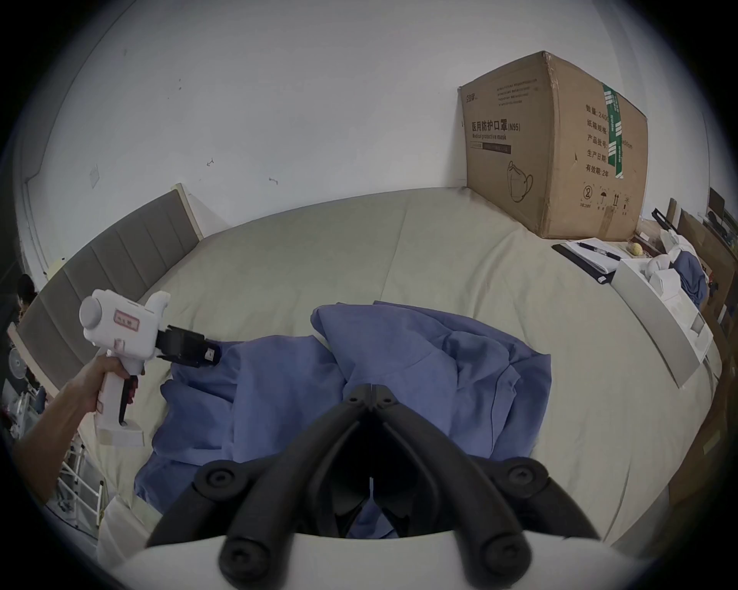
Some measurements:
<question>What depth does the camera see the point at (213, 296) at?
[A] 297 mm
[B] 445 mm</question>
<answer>B</answer>
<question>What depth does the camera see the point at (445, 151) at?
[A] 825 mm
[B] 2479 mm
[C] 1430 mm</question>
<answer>A</answer>
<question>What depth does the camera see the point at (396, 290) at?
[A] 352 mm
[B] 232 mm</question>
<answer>A</answer>
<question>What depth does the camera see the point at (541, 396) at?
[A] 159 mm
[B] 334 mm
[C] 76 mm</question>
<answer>A</answer>
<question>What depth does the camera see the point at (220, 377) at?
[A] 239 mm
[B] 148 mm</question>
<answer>A</answer>
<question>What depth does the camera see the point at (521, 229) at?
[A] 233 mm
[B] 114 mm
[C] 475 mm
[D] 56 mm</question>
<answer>C</answer>
